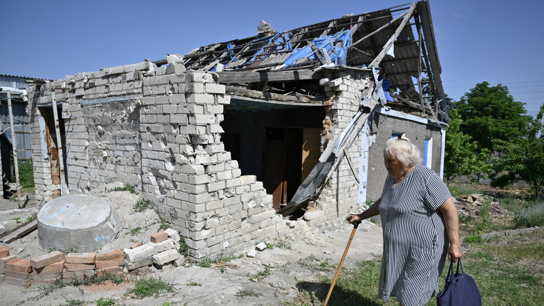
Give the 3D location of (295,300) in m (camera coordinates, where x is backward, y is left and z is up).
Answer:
(-3.82, -0.28, -1.73)

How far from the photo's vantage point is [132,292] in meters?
3.83

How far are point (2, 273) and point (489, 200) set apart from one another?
37.1 ft

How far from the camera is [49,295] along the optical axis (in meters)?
3.75

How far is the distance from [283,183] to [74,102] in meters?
4.96

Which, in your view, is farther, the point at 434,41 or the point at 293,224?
the point at 434,41

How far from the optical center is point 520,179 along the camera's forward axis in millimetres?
12969

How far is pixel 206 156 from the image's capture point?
15.5 ft

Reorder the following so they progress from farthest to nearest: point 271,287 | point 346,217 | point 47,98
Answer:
point 47,98 → point 271,287 → point 346,217

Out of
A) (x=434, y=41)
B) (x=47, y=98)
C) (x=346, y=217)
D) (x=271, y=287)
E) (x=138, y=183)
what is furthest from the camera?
(x=434, y=41)

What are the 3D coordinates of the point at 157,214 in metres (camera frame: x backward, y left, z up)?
(-5.24, 1.84, -0.99)

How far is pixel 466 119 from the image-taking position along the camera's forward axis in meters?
23.0

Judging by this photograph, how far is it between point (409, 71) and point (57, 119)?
9.71 m

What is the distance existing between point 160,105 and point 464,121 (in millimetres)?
24705

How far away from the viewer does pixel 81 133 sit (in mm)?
6824

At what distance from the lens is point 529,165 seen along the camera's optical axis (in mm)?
12375

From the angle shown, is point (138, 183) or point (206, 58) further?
point (206, 58)

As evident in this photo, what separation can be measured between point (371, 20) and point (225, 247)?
6.50 meters

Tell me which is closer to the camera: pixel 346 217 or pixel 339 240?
pixel 346 217

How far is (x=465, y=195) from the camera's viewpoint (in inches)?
476

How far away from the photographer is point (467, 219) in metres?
8.68

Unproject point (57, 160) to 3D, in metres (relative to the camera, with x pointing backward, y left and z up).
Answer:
(-8.20, 5.39, -0.19)

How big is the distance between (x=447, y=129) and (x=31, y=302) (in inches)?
617
